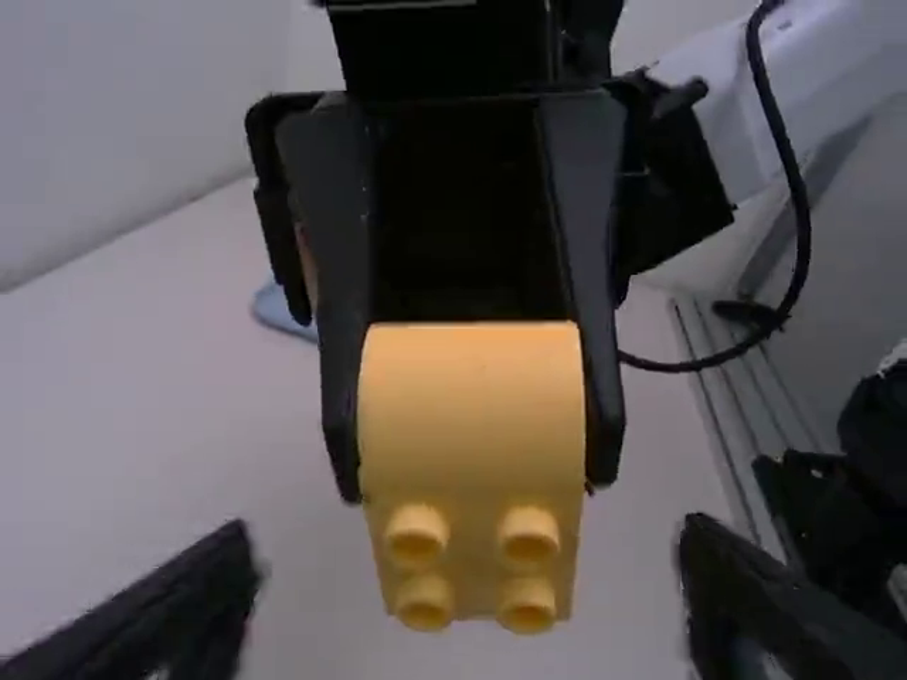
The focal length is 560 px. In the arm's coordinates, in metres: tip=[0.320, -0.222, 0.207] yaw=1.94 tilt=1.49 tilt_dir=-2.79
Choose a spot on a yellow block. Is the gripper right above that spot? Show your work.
Yellow block: pixel (472, 411)
Going straight down, the gripper lands at: (468, 546)
Gap right in the picture ≈ -0.008 m
Gap up in the picture ≈ -0.007 m (measured in the arm's xy plane; from this camera angle, the point appears above the landing spot)
Picture right, in the arm's axes = (cos(yaw), sin(yaw)) = (cos(1.94), sin(1.94)) = (-0.361, 0.933)
Picture up, in the arm's axes = (-sin(yaw), cos(yaw)) = (-0.933, -0.361)
Move = gap right · picture right + gap up · picture up = -0.008 · (-0.361, 0.933) + (-0.007) · (-0.933, -0.361) = (0.009, -0.005) m
Goal = tip + move = (0.320, -0.222) + (0.009, -0.005) = (0.329, -0.227) m
Length of the move = √(0.009² + (-0.005)²) = 0.010 m
Lined up (within 0.02 m)? 0.010 < 0.02, so yes
